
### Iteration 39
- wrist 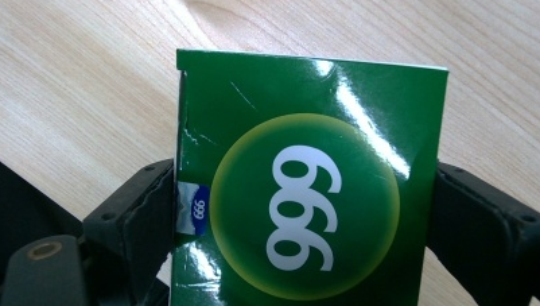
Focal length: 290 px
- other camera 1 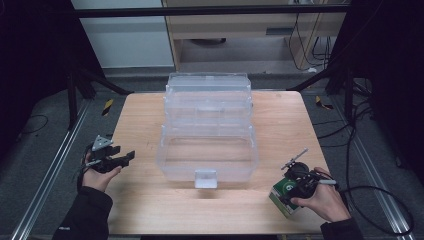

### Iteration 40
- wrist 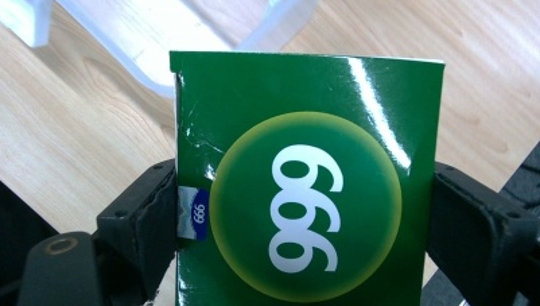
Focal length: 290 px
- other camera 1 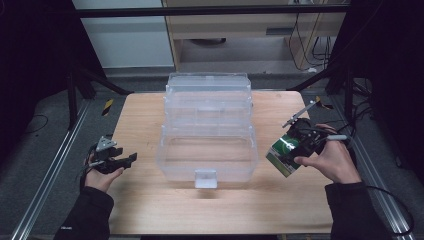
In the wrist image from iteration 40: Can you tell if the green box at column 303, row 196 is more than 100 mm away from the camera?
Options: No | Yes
No
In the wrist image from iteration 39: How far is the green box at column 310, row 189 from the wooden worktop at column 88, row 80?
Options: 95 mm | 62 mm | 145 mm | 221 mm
145 mm
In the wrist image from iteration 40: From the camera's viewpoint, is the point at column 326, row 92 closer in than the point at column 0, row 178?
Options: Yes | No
Yes
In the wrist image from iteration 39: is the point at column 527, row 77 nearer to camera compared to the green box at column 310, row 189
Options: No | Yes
No
